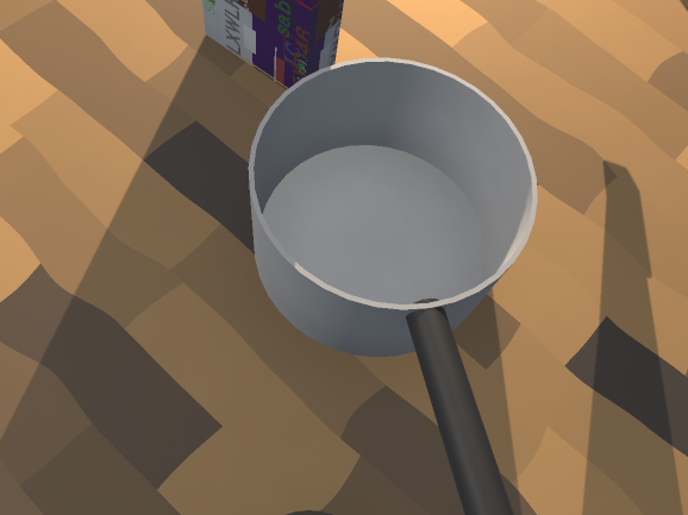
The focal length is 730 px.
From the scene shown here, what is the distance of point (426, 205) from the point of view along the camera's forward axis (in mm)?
522

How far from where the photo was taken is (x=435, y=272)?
50.0 centimetres

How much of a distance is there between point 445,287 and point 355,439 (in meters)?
0.121

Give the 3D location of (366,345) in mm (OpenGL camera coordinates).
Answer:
(14, -55, -452)

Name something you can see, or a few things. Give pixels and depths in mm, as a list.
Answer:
- pot (401,230): 511 mm

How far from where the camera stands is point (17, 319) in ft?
1.508

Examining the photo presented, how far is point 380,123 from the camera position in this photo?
51.4cm

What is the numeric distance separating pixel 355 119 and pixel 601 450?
0.895 feet

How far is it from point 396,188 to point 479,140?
2.87 inches

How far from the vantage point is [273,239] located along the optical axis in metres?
0.397

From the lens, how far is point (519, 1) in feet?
2.035

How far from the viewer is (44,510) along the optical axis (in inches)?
16.33

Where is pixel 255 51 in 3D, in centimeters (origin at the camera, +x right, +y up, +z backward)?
(-6.7, 15.5, -54.3)

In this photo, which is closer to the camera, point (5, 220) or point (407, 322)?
point (407, 322)

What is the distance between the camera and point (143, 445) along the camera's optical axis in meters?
0.436

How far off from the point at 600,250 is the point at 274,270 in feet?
0.810

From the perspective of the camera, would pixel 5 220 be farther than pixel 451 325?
Yes
